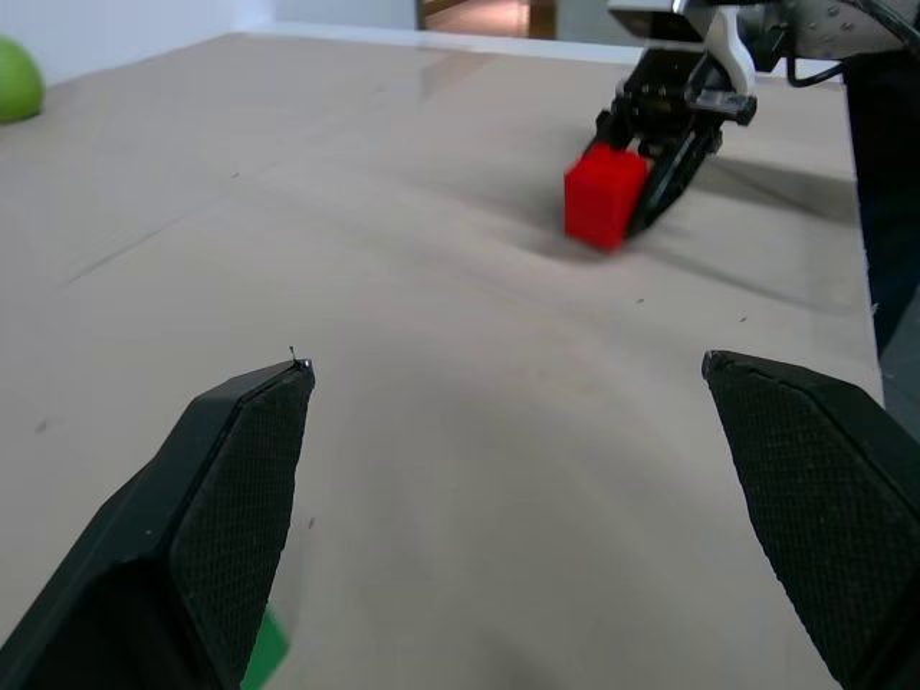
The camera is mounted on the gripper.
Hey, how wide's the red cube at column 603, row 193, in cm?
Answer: It's about 3.9 centimetres across.
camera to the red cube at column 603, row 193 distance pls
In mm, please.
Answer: The camera is 287 millimetres from the red cube at column 603, row 193.
